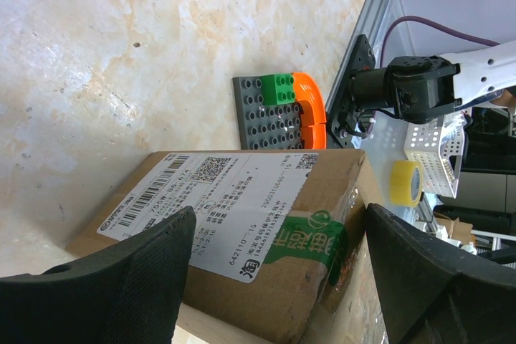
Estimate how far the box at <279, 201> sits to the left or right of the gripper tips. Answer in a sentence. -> That's 0.001m left.
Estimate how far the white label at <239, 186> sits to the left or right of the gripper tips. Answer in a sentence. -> That's 0.023m left.
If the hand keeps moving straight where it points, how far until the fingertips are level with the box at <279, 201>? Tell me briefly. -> Still 0.005m.
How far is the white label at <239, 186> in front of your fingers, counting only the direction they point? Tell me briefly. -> 0.023m from the fingertips.
